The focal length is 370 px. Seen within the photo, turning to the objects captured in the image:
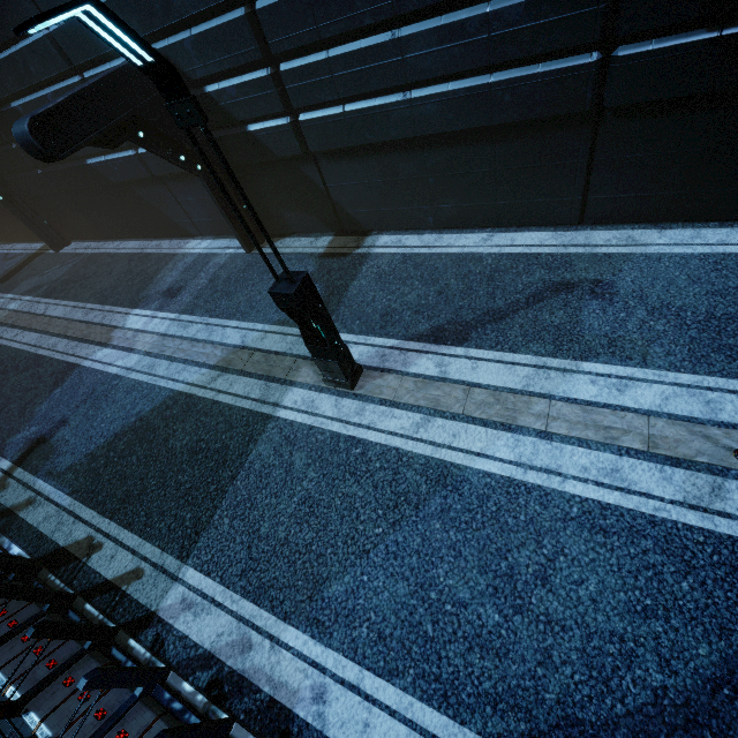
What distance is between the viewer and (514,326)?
6848mm

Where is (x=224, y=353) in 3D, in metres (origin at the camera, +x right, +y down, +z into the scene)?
(-3.48, -0.37, 8.87)

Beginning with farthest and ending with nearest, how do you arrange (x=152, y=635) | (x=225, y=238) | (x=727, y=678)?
1. (x=225, y=238)
2. (x=152, y=635)
3. (x=727, y=678)

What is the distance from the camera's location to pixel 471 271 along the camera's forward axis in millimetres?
8109

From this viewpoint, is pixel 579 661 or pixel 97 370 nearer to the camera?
pixel 579 661

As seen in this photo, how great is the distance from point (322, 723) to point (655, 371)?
645cm

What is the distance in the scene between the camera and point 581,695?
3.77m

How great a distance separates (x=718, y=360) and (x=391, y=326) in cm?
528

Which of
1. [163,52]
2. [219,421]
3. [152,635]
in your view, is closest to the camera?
[152,635]

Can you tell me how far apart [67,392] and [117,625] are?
22.4 feet

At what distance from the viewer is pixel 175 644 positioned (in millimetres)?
5211

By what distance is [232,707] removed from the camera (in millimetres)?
4570

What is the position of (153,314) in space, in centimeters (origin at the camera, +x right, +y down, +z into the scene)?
(-643, -164, 1104)

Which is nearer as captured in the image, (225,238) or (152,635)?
(152,635)

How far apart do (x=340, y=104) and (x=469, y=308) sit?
16.7ft

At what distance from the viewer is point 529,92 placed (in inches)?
247

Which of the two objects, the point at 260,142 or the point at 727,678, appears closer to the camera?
the point at 727,678

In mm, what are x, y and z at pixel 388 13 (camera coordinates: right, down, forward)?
(318, -5943, 6164)

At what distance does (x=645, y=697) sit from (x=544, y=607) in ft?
3.44

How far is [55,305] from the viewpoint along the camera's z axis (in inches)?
533

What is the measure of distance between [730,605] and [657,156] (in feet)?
22.5

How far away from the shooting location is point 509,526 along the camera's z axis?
16.0 feet

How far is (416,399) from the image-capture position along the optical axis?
6.48 meters
